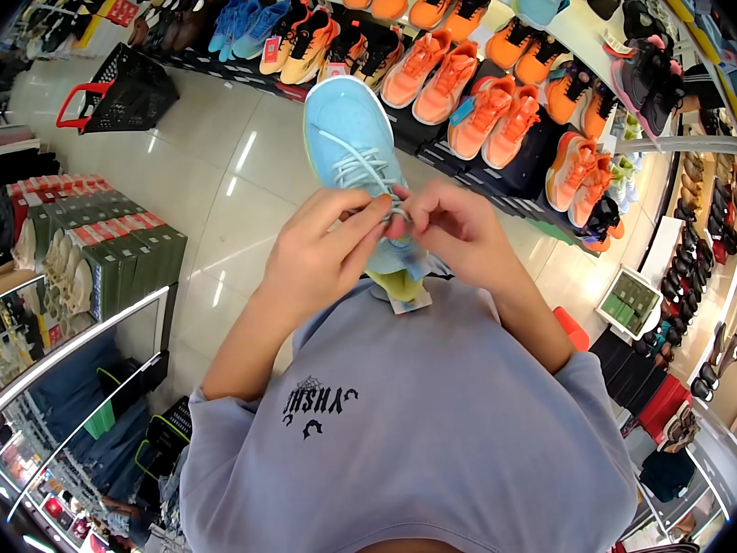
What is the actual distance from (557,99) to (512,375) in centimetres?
91.4

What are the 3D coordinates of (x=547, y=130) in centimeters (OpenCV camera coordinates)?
(64.8, -52.6, 77.5)

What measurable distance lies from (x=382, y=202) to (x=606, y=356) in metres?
2.25

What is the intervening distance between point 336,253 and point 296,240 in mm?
31

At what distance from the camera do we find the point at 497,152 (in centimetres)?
67.3

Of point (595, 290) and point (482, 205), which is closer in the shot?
point (482, 205)

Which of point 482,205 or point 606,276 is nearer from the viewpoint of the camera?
point 482,205

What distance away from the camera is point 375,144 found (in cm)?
25.6

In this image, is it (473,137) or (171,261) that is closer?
(473,137)

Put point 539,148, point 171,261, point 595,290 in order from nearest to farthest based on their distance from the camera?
point 539,148 → point 171,261 → point 595,290

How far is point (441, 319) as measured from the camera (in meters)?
0.31

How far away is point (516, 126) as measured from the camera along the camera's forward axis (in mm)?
611

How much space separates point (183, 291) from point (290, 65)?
4.828 feet

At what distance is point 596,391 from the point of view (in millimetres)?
209

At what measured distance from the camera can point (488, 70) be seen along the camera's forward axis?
66.3 centimetres

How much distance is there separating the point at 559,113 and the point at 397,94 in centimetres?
53.9

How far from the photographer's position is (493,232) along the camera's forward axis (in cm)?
20.9

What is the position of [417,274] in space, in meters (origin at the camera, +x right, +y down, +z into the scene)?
(0.046, -0.001, 0.262)

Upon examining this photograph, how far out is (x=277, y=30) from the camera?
635 mm

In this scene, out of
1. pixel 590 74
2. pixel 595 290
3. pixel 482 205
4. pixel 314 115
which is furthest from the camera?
pixel 595 290

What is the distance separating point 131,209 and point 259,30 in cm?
139.3

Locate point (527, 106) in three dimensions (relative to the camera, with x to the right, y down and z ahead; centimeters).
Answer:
(41.2, -43.6, 55.0)

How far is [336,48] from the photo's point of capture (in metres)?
0.65
